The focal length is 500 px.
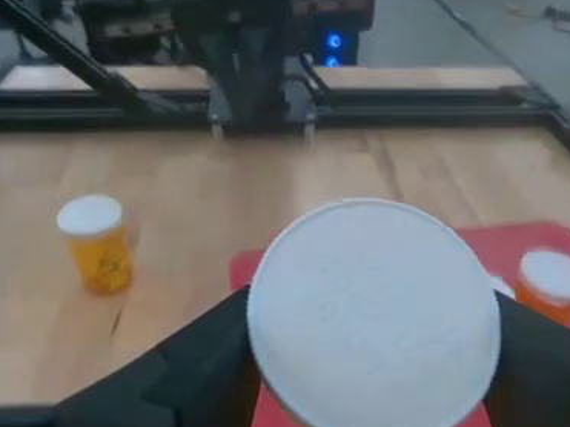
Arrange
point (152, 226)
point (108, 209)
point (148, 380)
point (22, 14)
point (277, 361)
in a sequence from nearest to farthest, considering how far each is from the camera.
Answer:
point (148, 380)
point (277, 361)
point (108, 209)
point (152, 226)
point (22, 14)

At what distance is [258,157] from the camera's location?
552 mm

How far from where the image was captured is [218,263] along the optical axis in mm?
419

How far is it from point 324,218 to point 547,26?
465.2cm

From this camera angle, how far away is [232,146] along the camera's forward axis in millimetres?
568

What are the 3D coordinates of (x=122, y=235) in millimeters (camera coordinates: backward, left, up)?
(-378, 122, -17)

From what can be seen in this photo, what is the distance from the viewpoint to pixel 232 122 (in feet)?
1.886

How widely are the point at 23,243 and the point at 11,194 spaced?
81 millimetres

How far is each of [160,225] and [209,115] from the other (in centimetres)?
17.3

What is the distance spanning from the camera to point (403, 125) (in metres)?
0.612

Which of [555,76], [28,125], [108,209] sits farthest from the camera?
[555,76]

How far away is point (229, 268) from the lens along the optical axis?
0.416m

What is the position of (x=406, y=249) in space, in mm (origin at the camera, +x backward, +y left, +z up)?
(-93, -23, -7)

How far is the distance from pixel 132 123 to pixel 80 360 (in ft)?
1.070

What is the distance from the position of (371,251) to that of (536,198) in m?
0.476

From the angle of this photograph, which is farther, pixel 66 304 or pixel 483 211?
pixel 483 211

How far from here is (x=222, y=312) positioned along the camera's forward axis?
0.086 meters

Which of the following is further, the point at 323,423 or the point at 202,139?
the point at 202,139

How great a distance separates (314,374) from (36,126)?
595mm

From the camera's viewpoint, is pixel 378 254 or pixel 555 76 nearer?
pixel 378 254

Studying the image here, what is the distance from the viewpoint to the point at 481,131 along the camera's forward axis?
23.81 inches

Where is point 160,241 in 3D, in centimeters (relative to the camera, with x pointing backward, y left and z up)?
(-44.2, 10.9, -2.6)

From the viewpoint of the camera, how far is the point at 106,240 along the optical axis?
1.191ft
